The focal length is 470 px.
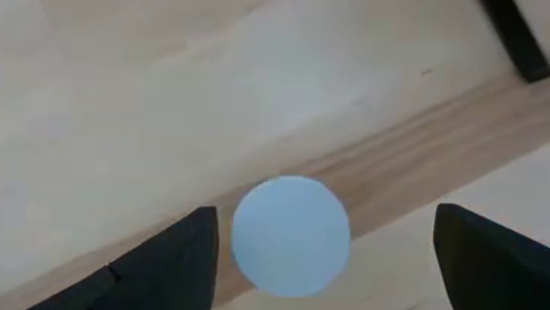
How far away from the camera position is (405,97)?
0.554ft

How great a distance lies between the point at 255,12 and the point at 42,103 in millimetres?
85

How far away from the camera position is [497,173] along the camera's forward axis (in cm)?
16.7

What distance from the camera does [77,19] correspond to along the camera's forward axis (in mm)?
173

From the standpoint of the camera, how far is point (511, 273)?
7.5 centimetres

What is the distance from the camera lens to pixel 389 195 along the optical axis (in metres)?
0.17

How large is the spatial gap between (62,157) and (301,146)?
0.09 m

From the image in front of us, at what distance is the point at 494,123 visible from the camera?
0.550 feet

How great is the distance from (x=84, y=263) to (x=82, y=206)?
2.0 cm

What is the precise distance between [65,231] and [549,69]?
0.19m

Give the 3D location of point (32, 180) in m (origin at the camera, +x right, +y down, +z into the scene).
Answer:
(-0.088, 0.009, 0.171)

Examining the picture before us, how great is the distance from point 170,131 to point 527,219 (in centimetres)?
13.3

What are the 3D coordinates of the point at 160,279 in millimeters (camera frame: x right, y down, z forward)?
(-17, 19, 71)

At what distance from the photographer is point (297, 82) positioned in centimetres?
17.0

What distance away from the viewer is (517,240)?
84mm

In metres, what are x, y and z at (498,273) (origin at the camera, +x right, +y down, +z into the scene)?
(0.038, 0.020, 0.079)

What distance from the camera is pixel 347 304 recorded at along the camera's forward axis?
166mm
